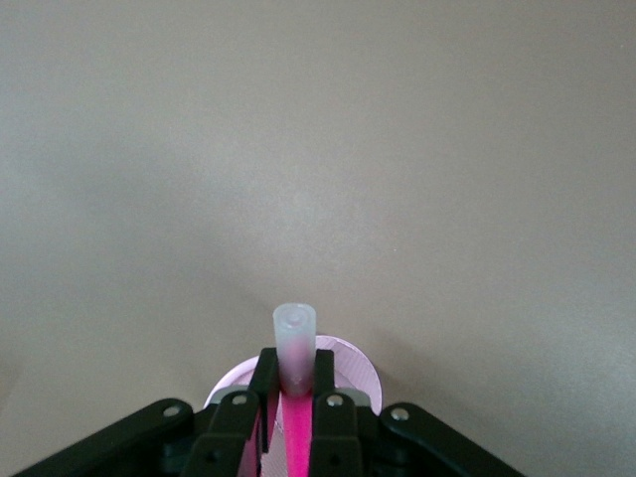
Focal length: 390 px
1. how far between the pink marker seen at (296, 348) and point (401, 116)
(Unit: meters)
0.204 m
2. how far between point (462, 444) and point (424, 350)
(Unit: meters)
0.169 m
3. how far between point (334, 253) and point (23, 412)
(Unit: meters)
0.296 m
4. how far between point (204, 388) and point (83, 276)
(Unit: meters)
0.141 m
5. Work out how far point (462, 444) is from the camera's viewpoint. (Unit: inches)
3.8 in
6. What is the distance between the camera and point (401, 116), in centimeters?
27.9 cm
